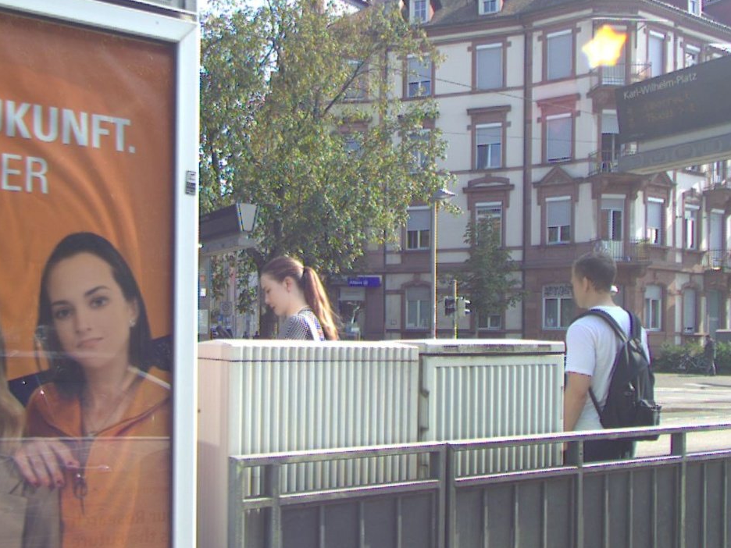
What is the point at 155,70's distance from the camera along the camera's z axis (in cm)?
219

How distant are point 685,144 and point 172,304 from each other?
183 inches

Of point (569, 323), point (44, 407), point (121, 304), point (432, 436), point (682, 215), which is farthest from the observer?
point (682, 215)

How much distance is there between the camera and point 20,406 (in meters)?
1.90

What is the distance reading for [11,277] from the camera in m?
1.92

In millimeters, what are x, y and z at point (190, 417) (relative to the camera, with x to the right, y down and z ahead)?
(-575, 454, 2454)

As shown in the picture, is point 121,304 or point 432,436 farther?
point 432,436

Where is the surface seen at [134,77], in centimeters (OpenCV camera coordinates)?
(-66, -54, 218)

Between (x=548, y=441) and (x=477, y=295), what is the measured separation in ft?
97.4

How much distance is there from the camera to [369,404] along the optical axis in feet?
9.01

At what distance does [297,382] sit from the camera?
257cm

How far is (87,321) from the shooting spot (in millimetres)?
2033

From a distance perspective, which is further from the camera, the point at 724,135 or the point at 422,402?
the point at 724,135

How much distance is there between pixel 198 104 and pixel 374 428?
125 centimetres

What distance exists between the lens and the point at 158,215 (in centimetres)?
215

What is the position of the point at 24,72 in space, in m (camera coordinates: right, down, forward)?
(-0.90, -0.51, 1.98)

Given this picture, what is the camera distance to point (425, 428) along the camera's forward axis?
9.57 feet

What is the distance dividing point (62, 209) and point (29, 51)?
0.40m

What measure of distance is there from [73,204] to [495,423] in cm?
187

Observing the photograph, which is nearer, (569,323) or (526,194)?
(569,323)

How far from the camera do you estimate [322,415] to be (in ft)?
8.63

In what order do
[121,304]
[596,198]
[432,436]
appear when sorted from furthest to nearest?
[596,198]
[432,436]
[121,304]

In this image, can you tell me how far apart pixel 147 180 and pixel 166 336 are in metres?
0.43
